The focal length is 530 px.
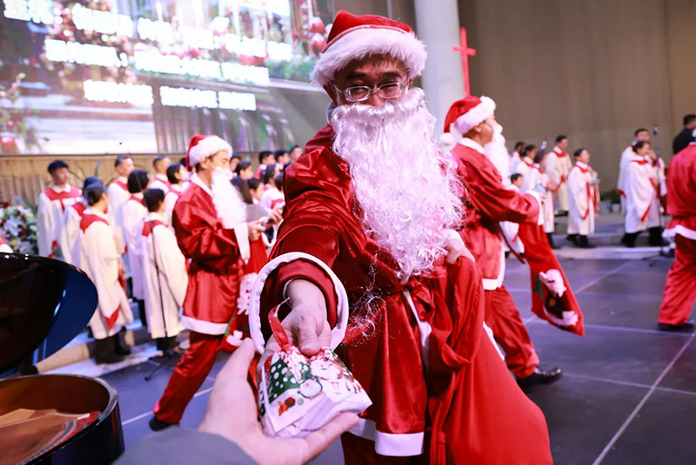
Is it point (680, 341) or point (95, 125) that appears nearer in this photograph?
point (680, 341)

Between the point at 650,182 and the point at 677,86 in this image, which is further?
the point at 677,86

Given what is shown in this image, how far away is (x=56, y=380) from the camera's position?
1602 mm

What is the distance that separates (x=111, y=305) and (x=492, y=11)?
13.5 metres

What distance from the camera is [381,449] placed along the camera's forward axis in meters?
1.50

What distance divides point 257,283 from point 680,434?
106 inches

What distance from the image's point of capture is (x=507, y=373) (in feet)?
5.29

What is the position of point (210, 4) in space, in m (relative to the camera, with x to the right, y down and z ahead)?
(-2.36, -3.90, 9.11)

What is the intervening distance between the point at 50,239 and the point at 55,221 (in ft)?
0.69

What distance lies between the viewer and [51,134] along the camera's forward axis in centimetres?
750

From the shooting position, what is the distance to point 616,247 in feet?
27.8

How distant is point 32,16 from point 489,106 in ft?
21.6

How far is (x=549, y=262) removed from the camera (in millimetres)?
3311

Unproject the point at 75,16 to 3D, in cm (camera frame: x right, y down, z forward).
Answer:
(-378, -300, 736)

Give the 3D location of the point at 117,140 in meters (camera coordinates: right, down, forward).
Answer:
(-3.57, -1.42, 8.21)

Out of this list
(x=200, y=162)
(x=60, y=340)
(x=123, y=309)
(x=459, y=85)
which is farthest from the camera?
(x=459, y=85)

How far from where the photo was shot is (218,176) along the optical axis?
12.2ft

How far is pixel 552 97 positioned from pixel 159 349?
12686 millimetres

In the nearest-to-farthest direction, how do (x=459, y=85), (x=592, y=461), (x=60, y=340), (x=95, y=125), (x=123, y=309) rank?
1. (x=60, y=340)
2. (x=592, y=461)
3. (x=123, y=309)
4. (x=95, y=125)
5. (x=459, y=85)

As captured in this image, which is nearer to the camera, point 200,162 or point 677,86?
point 200,162

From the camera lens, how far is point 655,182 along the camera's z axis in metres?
8.27

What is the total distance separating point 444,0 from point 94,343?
9.92m

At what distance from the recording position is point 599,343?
4312 mm
